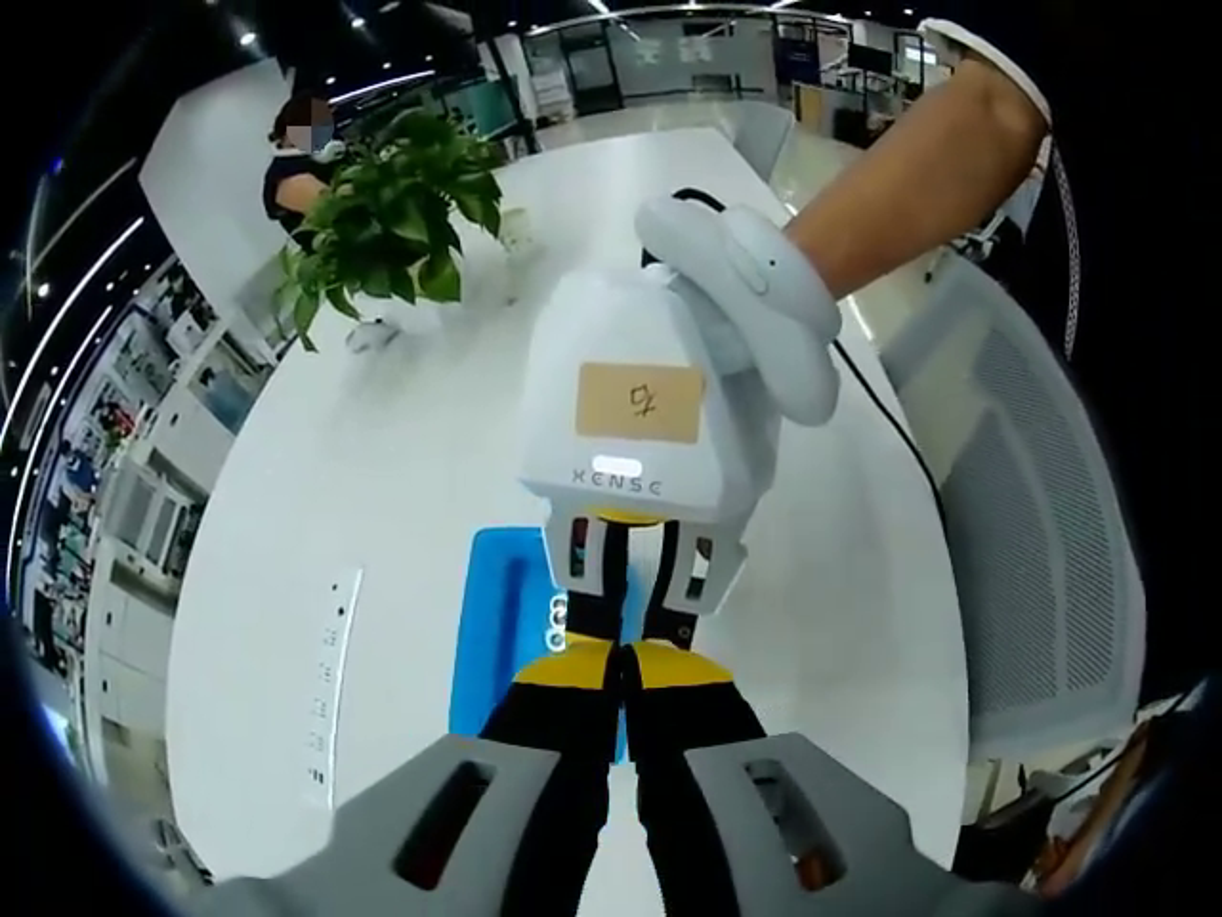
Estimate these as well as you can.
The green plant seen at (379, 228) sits 34.9 cm from the camera.
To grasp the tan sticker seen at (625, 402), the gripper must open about 1.5 cm.
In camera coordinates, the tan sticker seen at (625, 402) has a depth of 8.2 cm.
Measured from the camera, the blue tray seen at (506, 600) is 31.2 cm away.
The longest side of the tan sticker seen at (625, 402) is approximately 2.5 cm.
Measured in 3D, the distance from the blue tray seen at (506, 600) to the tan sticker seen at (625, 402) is 28.1 cm.
